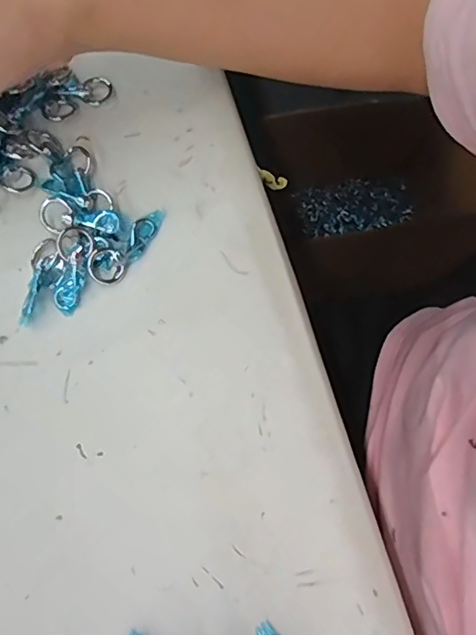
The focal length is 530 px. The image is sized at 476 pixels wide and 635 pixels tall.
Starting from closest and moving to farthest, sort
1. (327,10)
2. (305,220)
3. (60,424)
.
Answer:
(327,10) < (60,424) < (305,220)

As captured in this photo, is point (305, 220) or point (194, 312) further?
point (305, 220)

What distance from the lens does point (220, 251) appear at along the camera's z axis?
13.17 inches

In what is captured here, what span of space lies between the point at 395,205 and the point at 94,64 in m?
0.890

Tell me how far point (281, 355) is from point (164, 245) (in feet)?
0.334

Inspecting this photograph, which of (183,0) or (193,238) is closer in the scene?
(183,0)

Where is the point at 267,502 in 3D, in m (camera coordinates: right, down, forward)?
(0.017, 0.105, 0.304)

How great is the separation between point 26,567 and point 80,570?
0.031 meters

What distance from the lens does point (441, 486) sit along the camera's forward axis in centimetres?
35.5

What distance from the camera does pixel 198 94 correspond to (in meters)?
0.356

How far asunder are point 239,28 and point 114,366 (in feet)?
0.692

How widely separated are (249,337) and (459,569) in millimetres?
191

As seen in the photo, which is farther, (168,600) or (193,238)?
(193,238)

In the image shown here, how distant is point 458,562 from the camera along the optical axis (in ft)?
1.091

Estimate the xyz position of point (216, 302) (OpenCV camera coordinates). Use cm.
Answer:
(-1.3, -1.0, 32.7)

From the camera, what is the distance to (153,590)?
11.73 inches

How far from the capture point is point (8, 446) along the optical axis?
0.315 metres

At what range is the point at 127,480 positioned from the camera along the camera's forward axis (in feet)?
1.017

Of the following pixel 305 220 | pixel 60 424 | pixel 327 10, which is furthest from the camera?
pixel 305 220

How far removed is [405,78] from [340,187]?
2.781ft

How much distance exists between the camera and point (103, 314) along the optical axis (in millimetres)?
329

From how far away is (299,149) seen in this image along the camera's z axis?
112.3 centimetres

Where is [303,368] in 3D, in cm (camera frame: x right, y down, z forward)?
(3.9, 3.1, 31.9)
